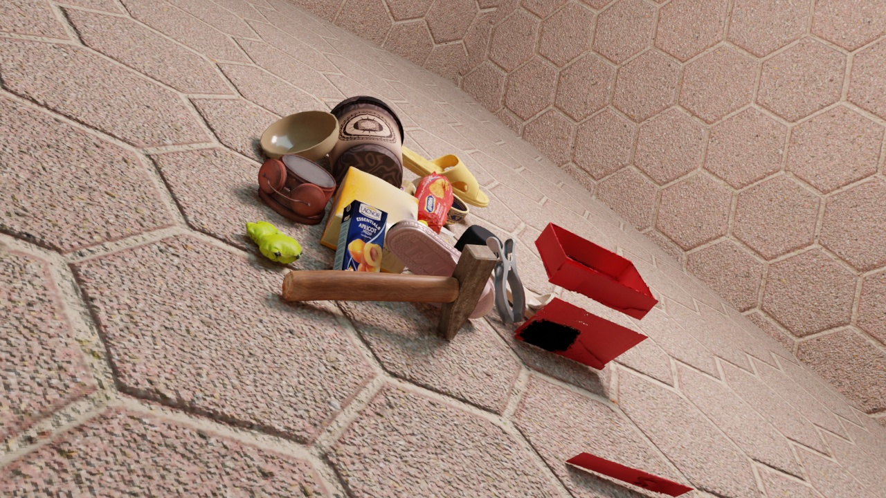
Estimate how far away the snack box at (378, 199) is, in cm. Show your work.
Edge pixels: (339, 186), (417, 220)
True size ≈ 14.8 cm
Size in the image = √((417 − 339)² + (220 − 186)²) = 85 px
Focal length ≈ 640 px
Distance = focal length × true size ÷ size in the image = 640 × 14.8 ÷ 85 = 111.4 cm
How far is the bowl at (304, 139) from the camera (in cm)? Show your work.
Edge pixels: (261, 134), (337, 140)
True size ≈ 14.6 cm
Size in the image = √((337 − 261)² + (140 − 134)²) = 76 px
Distance = focal length × true size ÷ size in the image = 640 × 14.6 ÷ 76 = 122.9 cm
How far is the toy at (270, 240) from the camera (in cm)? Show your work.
Edge pixels: (246, 223), (299, 258)
True size ≈ 9.0 cm
Size in the image = √((299 − 246)² + (258 − 223)²) = 64 px
Distance = focal length × true size ÷ size in the image = 640 × 9.0 ÷ 64 = 90.0 cm
